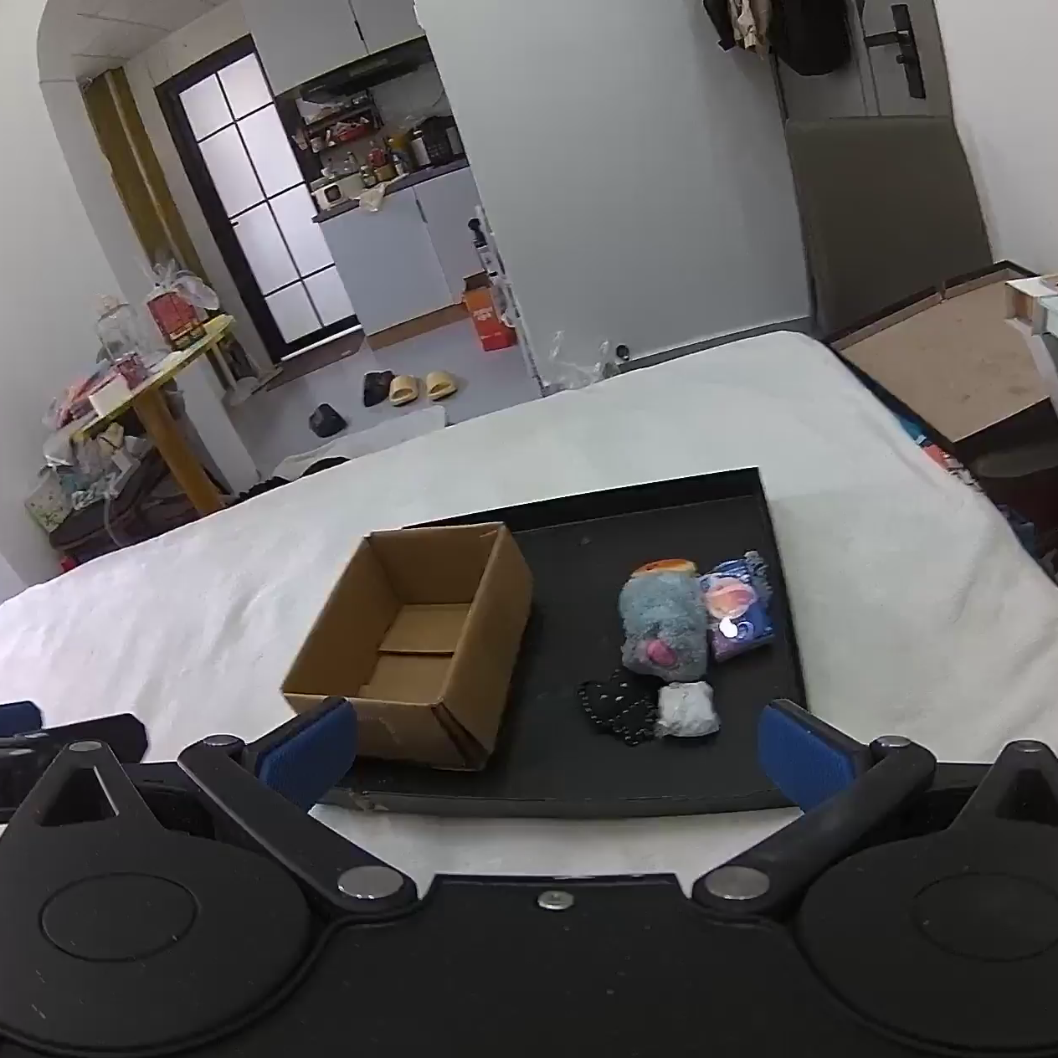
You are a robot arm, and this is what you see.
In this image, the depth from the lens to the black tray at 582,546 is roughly 610 mm.
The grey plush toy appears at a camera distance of 426 mm.
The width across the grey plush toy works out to 59 mm.
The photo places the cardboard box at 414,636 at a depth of 564 mm.
